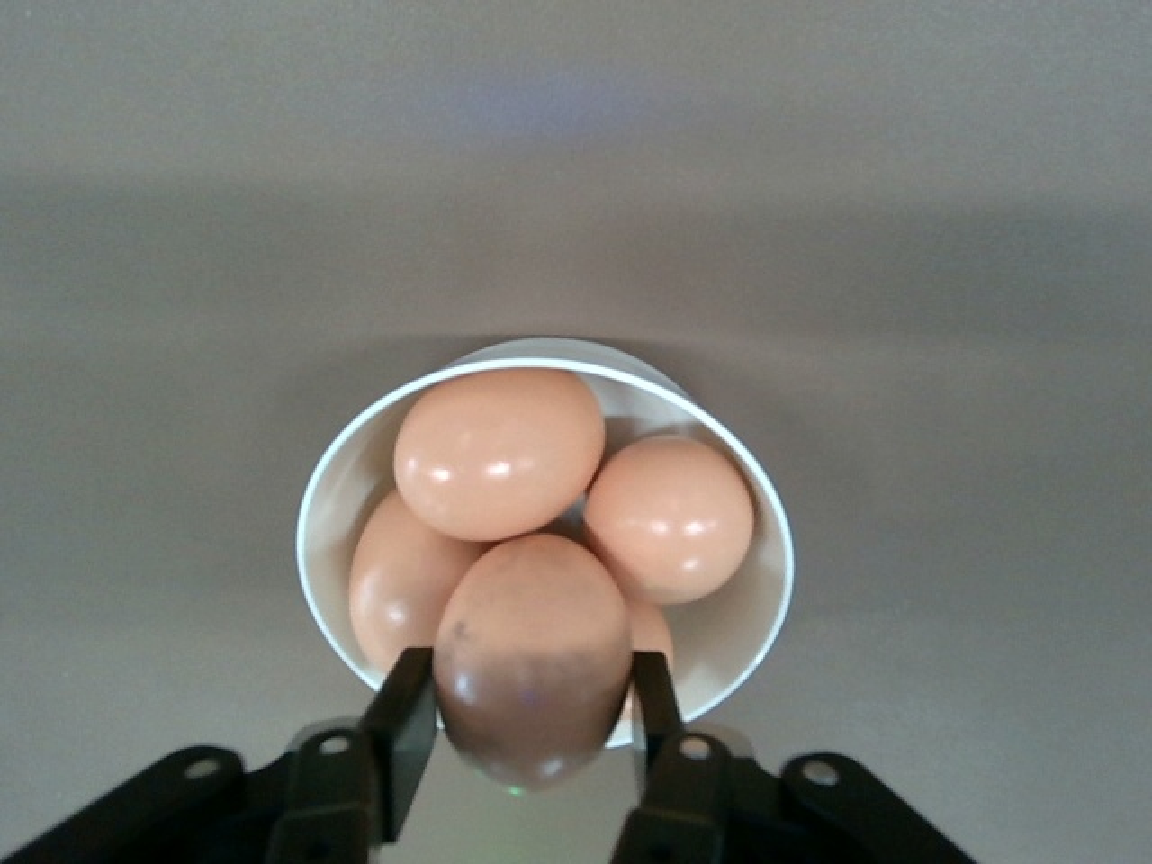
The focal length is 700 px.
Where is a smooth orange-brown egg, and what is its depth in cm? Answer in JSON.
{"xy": [535, 661], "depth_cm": 13.3}
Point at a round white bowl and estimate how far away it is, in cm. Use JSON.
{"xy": [756, 621], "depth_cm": 17.7}
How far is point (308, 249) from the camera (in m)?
0.18
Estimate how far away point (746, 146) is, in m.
0.16
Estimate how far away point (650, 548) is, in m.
0.16
